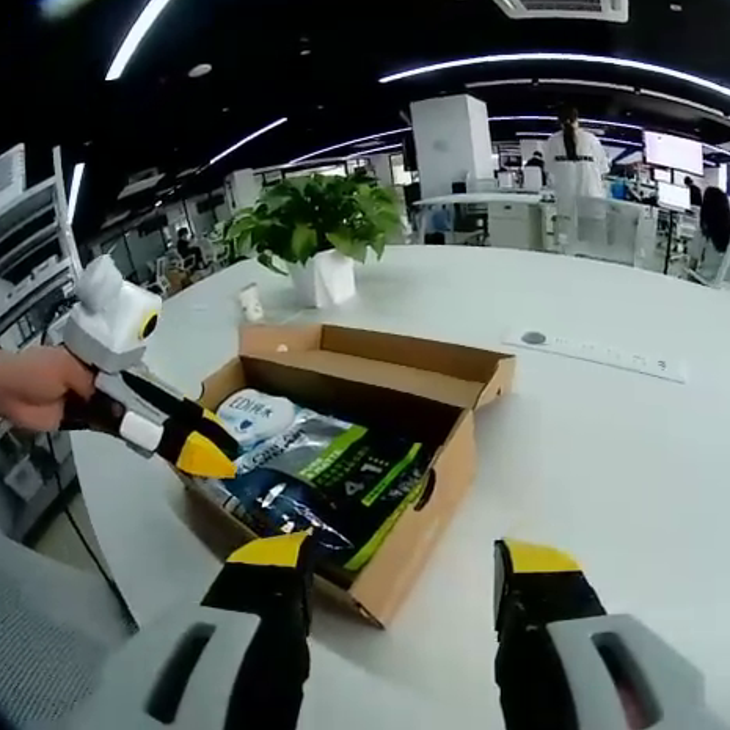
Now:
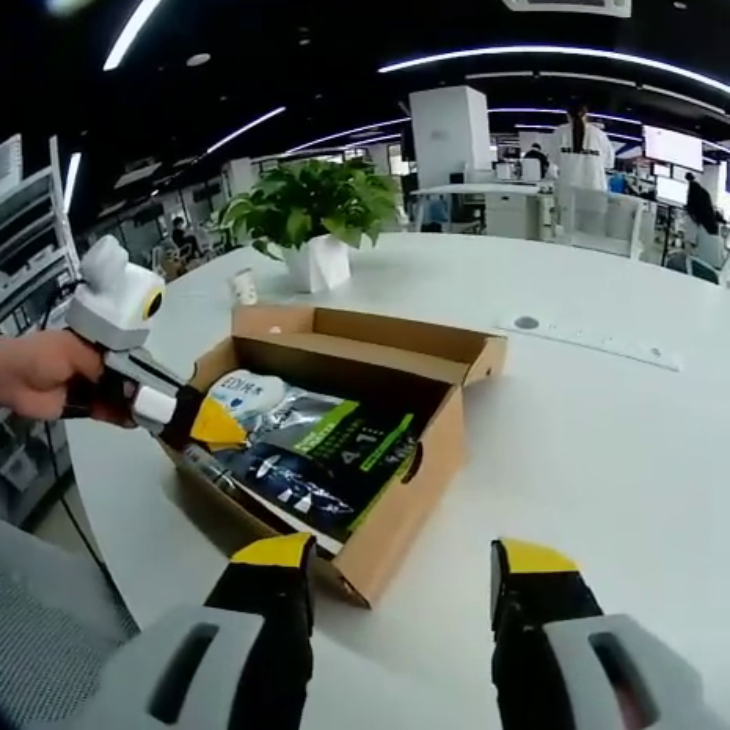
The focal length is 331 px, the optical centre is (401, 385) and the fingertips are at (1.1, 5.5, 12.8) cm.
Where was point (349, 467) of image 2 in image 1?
[351, 500]
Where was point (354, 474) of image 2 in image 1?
[355, 508]
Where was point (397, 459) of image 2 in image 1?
[402, 492]
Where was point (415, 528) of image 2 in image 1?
[425, 554]
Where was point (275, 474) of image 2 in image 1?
[280, 504]
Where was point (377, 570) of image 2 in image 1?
[390, 595]
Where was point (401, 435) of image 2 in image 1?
[407, 467]
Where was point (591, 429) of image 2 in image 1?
[599, 445]
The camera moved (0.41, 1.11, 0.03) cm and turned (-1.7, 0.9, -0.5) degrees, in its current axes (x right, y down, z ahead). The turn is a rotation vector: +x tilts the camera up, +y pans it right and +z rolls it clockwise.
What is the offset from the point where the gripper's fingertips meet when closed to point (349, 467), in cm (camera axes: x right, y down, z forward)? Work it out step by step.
Match in image 1: (351, 500)
Lens distortion: too large to triangulate
Estimated depth ≈ 21.5 cm
Right of the camera ≈ -3.5 cm
Down from the camera ≈ 5.5 cm
Offset = (right, down, depth) − fingertips = (-3.5, 5.5, 21.5) − (1.1, 5.5, 12.8) = (-4.6, 0.0, 8.7) cm
Would closing now pinch that exact spot? no
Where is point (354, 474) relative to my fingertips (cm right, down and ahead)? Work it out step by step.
Match in image 1: (355, 508)
Lens distortion: too large to triangulate
Estimated depth ≈ 20.9 cm
Right of the camera ≈ -3.1 cm
Down from the camera ≈ 5.9 cm
Offset = (right, down, depth) − fingertips = (-3.1, 5.9, 20.9) − (1.1, 5.5, 12.8) = (-4.2, 0.4, 8.1) cm
Would closing now pinch that exact spot? no
